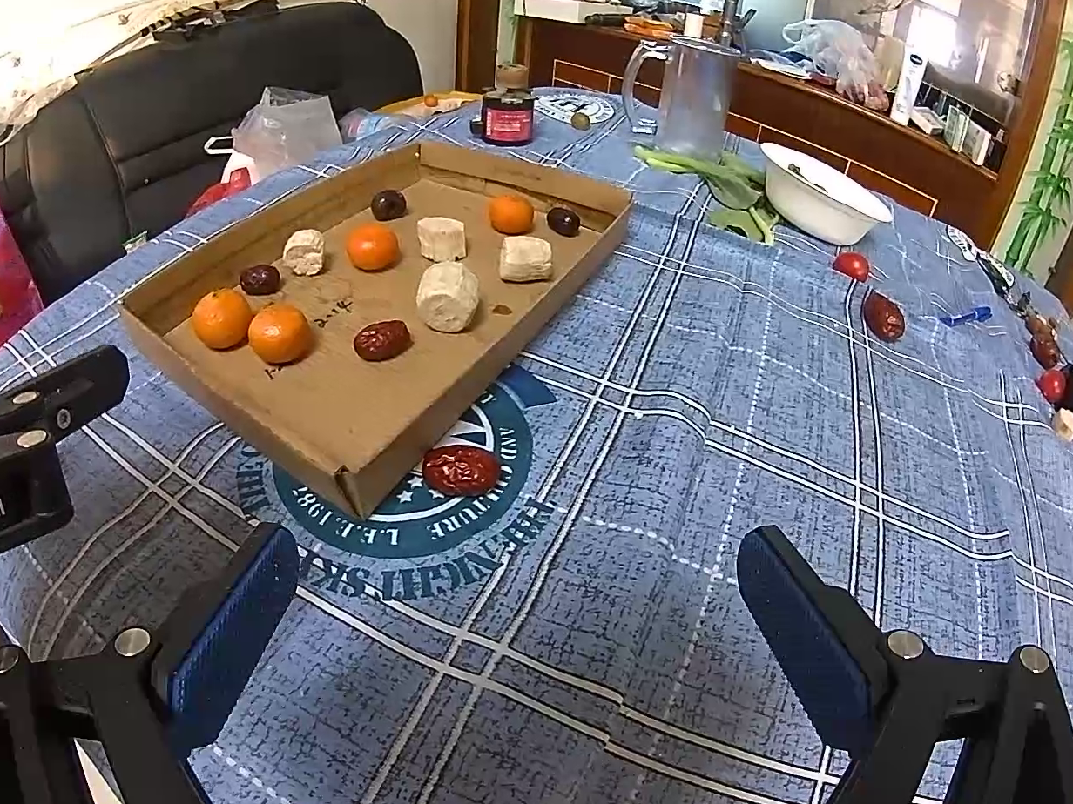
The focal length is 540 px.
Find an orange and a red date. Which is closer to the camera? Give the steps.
Orange: at (222, 316), depth ≈ 26.0 cm
Red date: at (460, 469), depth ≈ 21.2 cm
Compare the depths: 21.2 < 26.0
Closer to the camera: red date
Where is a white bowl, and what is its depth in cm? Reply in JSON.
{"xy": [813, 194], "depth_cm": 40.7}
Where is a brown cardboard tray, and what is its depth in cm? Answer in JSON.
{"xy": [348, 422], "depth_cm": 24.4}
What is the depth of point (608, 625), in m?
0.179
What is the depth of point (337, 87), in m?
1.158
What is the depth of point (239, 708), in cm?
13.9
